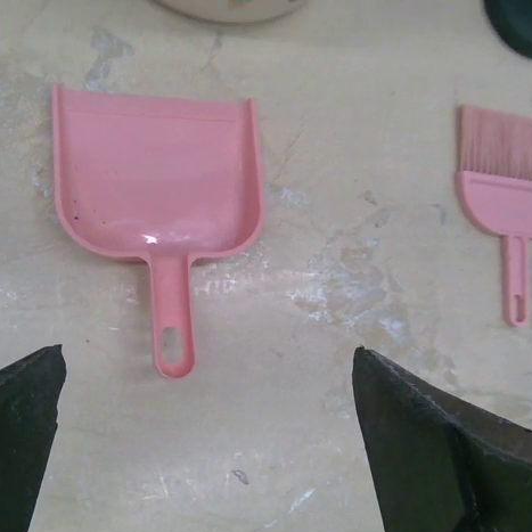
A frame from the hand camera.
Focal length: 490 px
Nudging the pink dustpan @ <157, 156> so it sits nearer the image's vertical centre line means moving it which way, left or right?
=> right
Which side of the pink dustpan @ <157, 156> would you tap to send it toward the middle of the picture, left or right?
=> left
